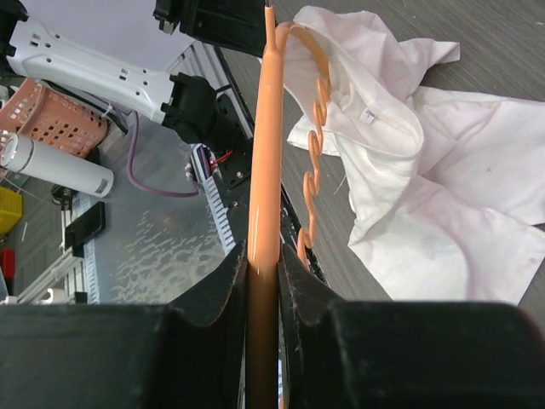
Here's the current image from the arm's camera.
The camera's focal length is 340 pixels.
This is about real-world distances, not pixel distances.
Straight-line distance, point (303, 121) to point (464, 89): twenty-two centimetres.
Looking at point (183, 54) and point (516, 192), the camera sits closer to point (516, 192).
The straight-line distance between point (183, 54) and point (516, 192) is seventy-two centimetres.
The distance between the camera and point (303, 121) comes out to fifty-three centimetres.
Judging by eye, point (459, 43) is forty-one centimetres from the camera.
Point (255, 164) lies at roughly thirteen centimetres from the camera.
The straight-line distance between point (117, 134) and point (459, 43) is seventy-five centimetres.
